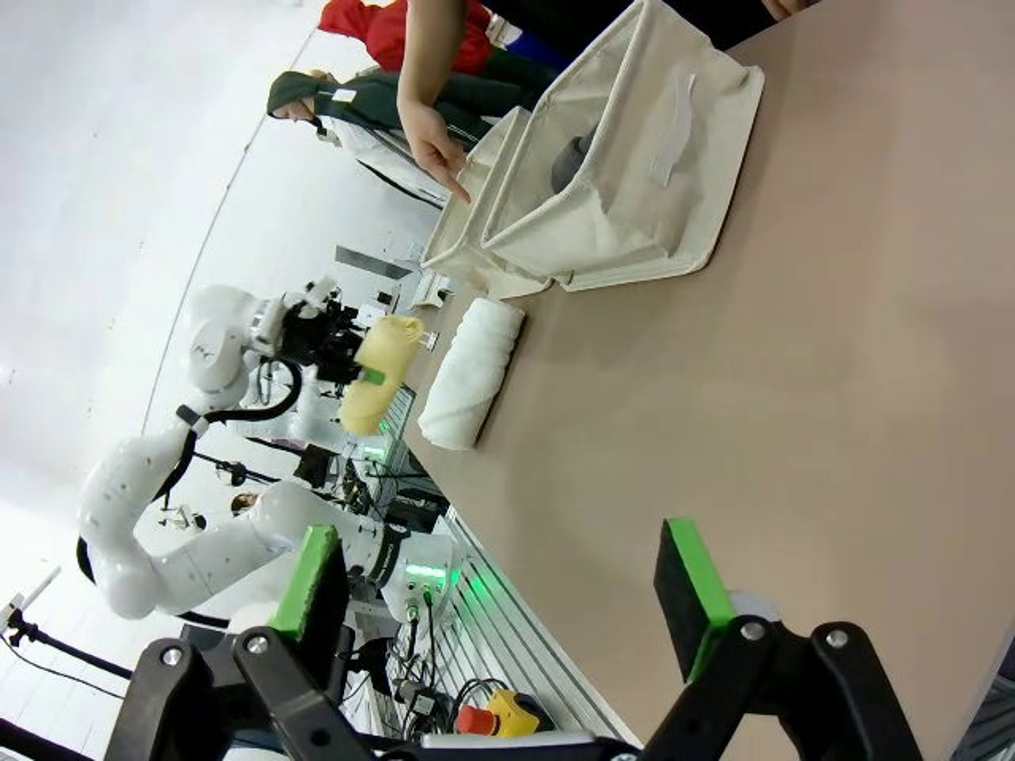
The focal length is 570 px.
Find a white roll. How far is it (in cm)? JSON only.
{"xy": [470, 373], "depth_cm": 74.8}
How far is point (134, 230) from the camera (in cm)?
381.1
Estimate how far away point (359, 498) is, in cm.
234.6
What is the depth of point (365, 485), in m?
2.281
